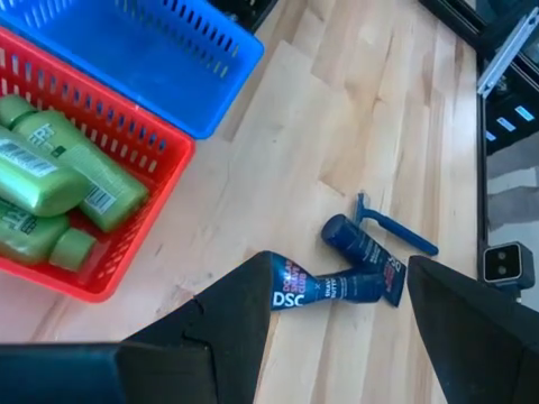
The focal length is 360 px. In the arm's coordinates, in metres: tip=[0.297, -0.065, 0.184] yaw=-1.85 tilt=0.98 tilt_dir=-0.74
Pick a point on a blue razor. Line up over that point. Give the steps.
Blue razor: pixel (395, 229)
Going straight down, the gripper lands at: (179, 338)
Offset right in the picture ≈ 0.193 m
Offset up in the picture ≈ 0.118 m
Picture right, in the arm's axes = (cos(yaw), sin(yaw)) = (cos(-1.85), sin(-1.85)) = (-0.276, -0.961)
Picture up, in the arm's axes = (-sin(yaw), cos(yaw)) = (0.961, -0.276)
Move = offset right × picture right + offset up × picture up = 0.193 × (-0.276, -0.961) + 0.118 × (0.961, -0.276) = (0.060, -0.218) m
Target = tip + move = (0.297, -0.065) + (0.060, -0.218) = (0.357, -0.283) m
Distance to move = √(0.060² + (-0.218)²) = 0.226 m
Already lined up (within 0.02 m)? 0.226 ≥ 0.02, so no
